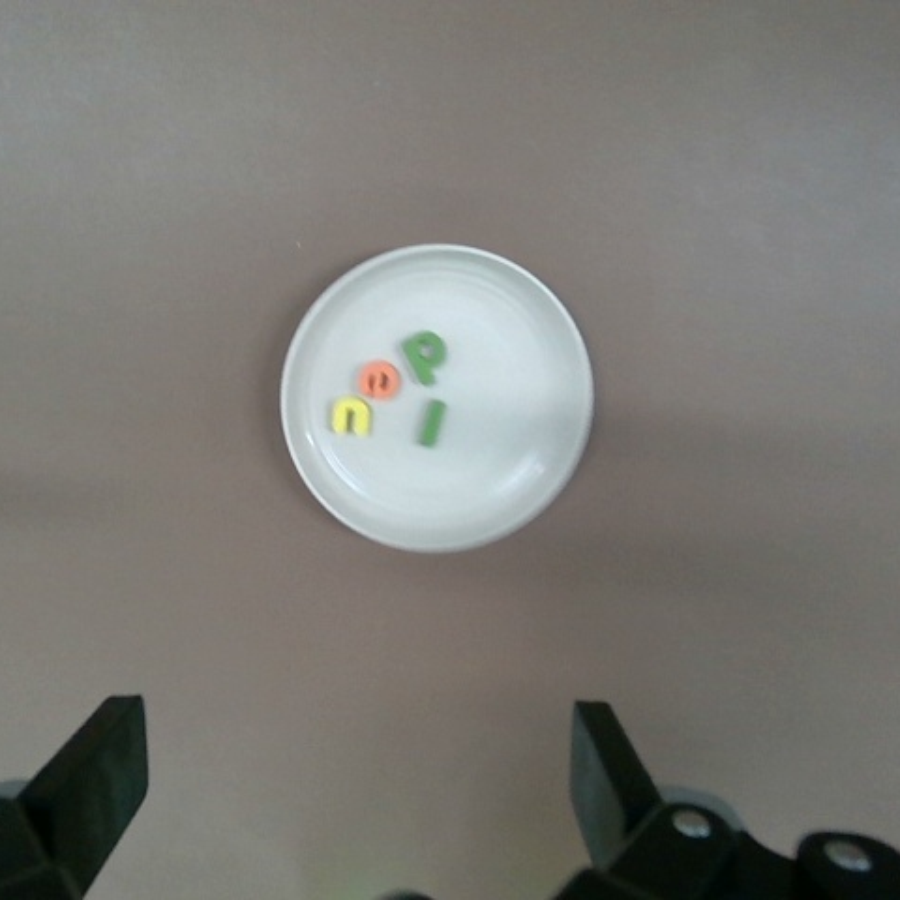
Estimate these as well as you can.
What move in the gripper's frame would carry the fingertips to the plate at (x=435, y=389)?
Move the gripper 1.1 inches to the right, 2.6 inches up and 12.8 inches forward.

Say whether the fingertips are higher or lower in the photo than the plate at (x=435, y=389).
In the photo, the fingertips appear lower than the plate at (x=435, y=389).

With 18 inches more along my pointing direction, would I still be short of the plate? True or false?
false

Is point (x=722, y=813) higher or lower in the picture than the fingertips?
Point (x=722, y=813) is lower in the picture.

